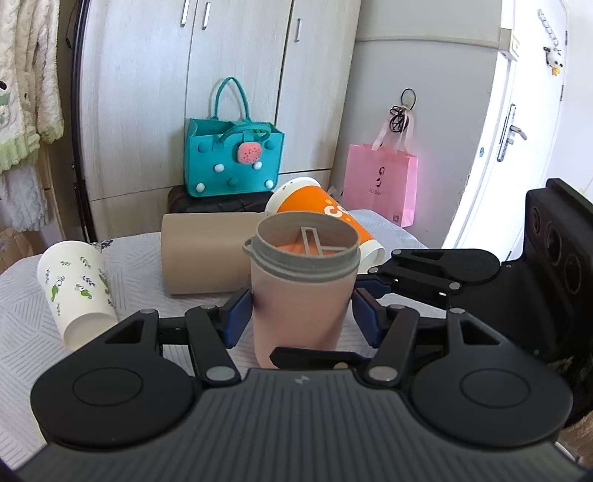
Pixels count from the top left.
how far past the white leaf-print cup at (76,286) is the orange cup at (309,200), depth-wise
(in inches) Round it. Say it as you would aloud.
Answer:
Six inches.
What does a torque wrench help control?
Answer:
How tightly a bolt is turned
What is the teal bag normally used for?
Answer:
Carrying personal items
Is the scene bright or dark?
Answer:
The scene is brightly lit.
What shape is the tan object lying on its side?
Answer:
It is roughly cylindrical.
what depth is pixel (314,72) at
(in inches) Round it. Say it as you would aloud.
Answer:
Thirty-eight inches.
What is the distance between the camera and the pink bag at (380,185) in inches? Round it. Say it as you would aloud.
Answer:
Thirty-eight inches.
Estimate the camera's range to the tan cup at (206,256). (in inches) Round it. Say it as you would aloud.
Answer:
Nine inches.
